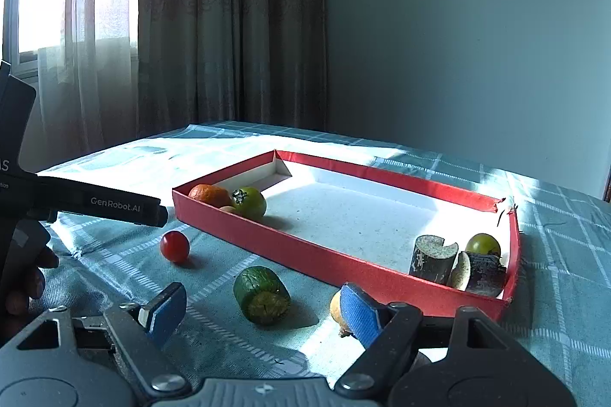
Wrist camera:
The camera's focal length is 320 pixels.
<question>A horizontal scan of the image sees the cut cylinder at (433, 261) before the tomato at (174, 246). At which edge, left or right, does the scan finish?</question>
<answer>left</answer>
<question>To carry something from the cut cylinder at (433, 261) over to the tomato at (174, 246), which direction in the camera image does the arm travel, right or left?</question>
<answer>left</answer>
